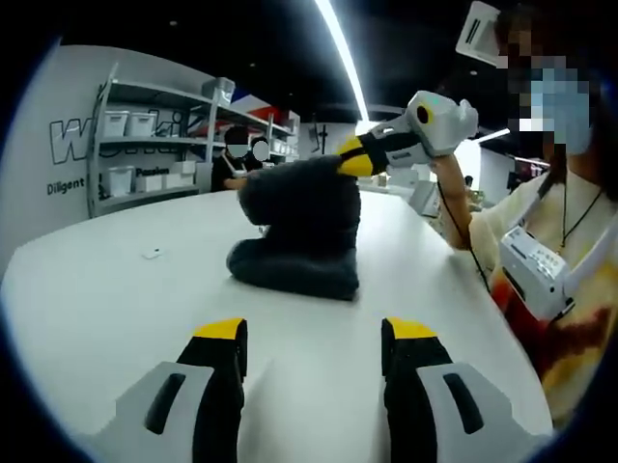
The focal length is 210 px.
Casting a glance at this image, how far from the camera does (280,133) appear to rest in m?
4.568

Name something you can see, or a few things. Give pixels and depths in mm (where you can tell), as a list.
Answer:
- dark grey towel (294,265): 245 mm
- small pale scrap (153,254): 292 mm
- broad white table (116,289)

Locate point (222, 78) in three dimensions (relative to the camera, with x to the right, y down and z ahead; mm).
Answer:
(-1276, -2169, 2085)

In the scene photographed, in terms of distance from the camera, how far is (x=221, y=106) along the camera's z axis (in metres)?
2.263

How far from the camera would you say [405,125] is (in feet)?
0.778

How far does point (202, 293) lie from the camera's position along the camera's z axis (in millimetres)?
218

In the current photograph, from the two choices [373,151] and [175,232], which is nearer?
[373,151]

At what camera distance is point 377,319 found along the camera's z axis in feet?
0.661

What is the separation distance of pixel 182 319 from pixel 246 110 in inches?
181.62

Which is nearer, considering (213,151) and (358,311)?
(358,311)

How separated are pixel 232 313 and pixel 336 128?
6728 mm

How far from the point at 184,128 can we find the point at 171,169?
0.797 m

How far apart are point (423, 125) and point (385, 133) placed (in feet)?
0.187

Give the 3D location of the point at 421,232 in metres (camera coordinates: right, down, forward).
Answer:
(0.341, 0.004, 0.580)

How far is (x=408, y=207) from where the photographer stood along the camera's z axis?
112.1cm

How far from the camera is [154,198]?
205.9cm

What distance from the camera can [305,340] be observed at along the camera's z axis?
0.555 feet

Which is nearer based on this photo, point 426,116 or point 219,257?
point 426,116
